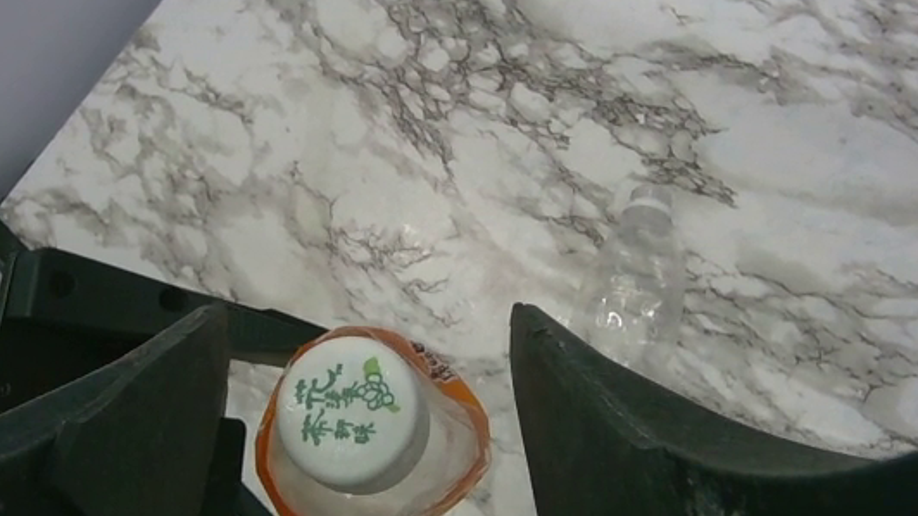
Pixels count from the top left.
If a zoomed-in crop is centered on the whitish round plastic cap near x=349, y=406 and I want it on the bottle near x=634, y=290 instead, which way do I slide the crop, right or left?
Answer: right
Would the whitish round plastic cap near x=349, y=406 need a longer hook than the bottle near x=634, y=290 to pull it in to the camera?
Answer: no
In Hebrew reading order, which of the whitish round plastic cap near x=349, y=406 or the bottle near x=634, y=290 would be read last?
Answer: the whitish round plastic cap
